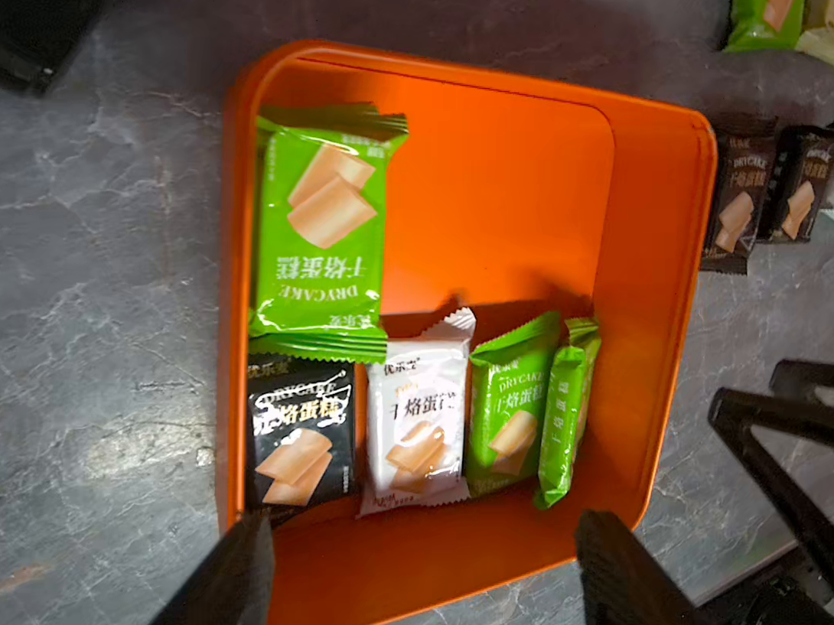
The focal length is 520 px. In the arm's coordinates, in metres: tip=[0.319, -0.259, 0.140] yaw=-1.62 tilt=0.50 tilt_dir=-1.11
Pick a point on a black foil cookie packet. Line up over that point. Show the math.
Black foil cookie packet: pixel (301, 393)
Where the gripper would land: (306, 341)
Offset right in the image: about -0.001 m
Offset up in the image: about -0.025 m
Image right, in the arm's axes = (cos(yaw), sin(yaw)) = (cos(-1.62), sin(-1.62)) = (-0.049, -0.999)
Image up, in the arm's axes = (-sin(yaw), cos(yaw)) = (0.999, -0.049)
Move = offset right * image right + offset up * image up = -0.001 * (-0.049, -0.999) + (-0.025) * (0.999, -0.049) = (-0.025, 0.002) m
Target = tip + move = (0.319, -0.259) + (-0.025, 0.002) = (0.294, -0.257) m
Length of the move = sqrt((-0.025)^2 + 0.002^2) = 0.025 m
Lined up before moving (within 0.02 m)? 0.025 >= 0.02, so no
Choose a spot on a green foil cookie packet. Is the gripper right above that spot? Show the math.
Green foil cookie packet: pixel (327, 151)
Where the gripper would land: (306, 341)
Offset right in the image: about 0.009 m
Offset up in the image: about 0.062 m
Image right, in the arm's axes = (cos(yaw), sin(yaw)) = (cos(-1.62), sin(-1.62)) = (-0.049, -0.999)
Image up, in the arm's axes = (-sin(yaw), cos(yaw)) = (0.999, -0.049)
Move = offset right * image right + offset up * image up = 0.009 * (-0.049, -0.999) + 0.062 * (0.999, -0.049) = (0.061, -0.012) m
Target = tip + move = (0.319, -0.259) + (0.061, -0.012) = (0.380, -0.271) m
Length of the move = sqrt(0.061^2 + (-0.012)^2) = 0.062 m
Lined up (within 0.02 m)? 0.062 >= 0.02, so no
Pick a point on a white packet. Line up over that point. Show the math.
White packet: pixel (418, 383)
Where the gripper would land: (306, 341)
Offset right in the image: about 0.050 m
Offset up in the image: about -0.033 m
Image right, in the arm's axes = (cos(yaw), sin(yaw)) = (cos(-1.62), sin(-1.62)) = (-0.049, -0.999)
Image up, in the arm's axes = (-sin(yaw), cos(yaw)) = (0.999, -0.049)
Move = offset right * image right + offset up * image up = 0.050 * (-0.049, -0.999) + (-0.033) * (0.999, -0.049) = (-0.035, -0.048) m
Target = tip + move = (0.319, -0.259) + (-0.035, -0.048) = (0.284, -0.307) m
Length of the move = sqrt((-0.035)^2 + (-0.048)^2) = 0.059 m
Lined up before moving (within 0.02 m)? 0.059 >= 0.02, so no
